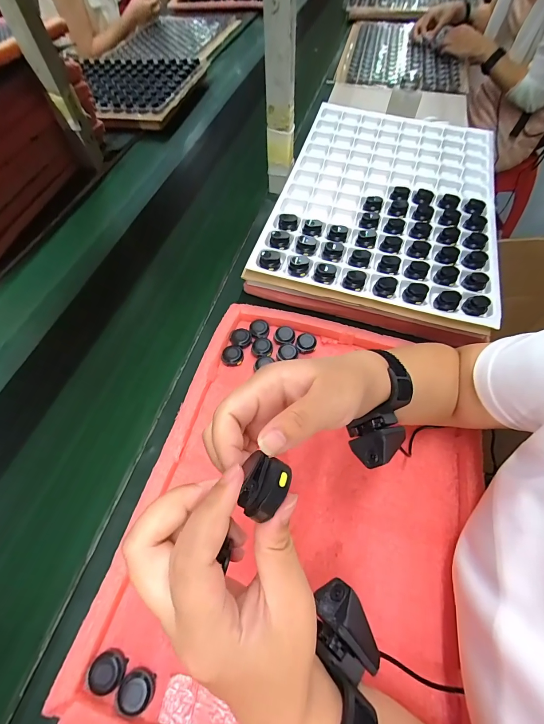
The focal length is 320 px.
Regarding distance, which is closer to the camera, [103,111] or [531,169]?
[103,111]

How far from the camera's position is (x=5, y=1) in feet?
1.67

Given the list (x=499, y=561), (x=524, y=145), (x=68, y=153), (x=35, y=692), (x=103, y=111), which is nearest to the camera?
(x=499, y=561)

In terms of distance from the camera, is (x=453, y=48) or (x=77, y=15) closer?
(x=453, y=48)

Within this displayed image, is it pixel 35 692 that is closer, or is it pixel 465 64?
pixel 35 692

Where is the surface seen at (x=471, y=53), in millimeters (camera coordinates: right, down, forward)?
(554, -861, 897)

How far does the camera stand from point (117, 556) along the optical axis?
317 millimetres

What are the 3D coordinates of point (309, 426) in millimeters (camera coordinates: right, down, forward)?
(21, 36, 180)

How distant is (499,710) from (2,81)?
41.16 inches

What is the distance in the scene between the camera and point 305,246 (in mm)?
487

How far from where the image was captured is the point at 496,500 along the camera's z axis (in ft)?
0.96

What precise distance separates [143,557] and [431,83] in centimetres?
118.0

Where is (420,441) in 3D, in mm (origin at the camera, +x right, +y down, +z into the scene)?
(187, 100, 406)

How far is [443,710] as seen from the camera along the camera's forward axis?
285 millimetres

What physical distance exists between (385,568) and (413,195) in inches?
22.42

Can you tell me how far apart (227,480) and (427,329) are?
16.42 inches

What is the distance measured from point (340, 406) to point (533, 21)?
1.20 metres

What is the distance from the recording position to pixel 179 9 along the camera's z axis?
1.34 m

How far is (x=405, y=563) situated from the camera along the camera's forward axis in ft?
1.11

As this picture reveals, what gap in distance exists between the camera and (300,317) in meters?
0.48

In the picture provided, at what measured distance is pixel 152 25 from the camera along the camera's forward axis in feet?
4.30

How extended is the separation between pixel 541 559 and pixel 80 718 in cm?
38.5

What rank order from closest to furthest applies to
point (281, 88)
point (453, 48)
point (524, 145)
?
point (281, 88) → point (453, 48) → point (524, 145)
